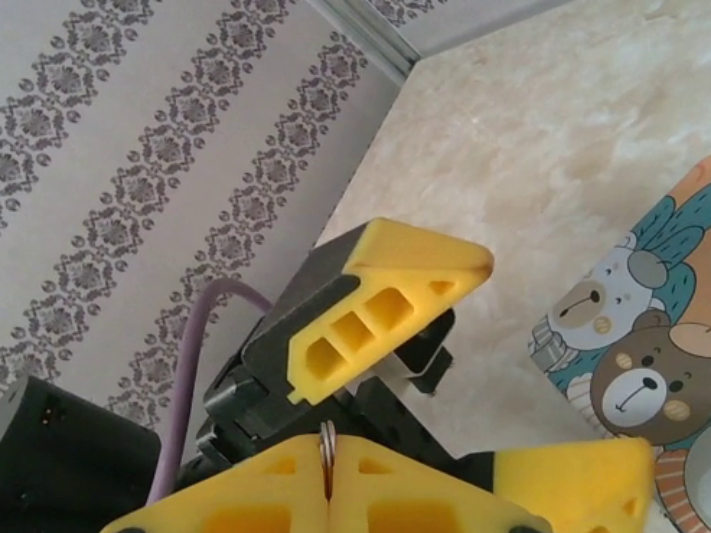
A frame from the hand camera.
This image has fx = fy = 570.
estimated depth of pixel column 341, row 415:
20.2 centimeters
measured depth of the thin dark metal key located at column 328, row 454:
8.4 centimeters
the orange-and-blue cartoon tin located at column 695, row 379 observed depth:
21.7 centimeters
proximity winner pixel column 369, row 303 vs pixel column 123, row 241:
Pixel column 369, row 303
pixel column 103, row 373 depth (from camera):
65.7 centimeters
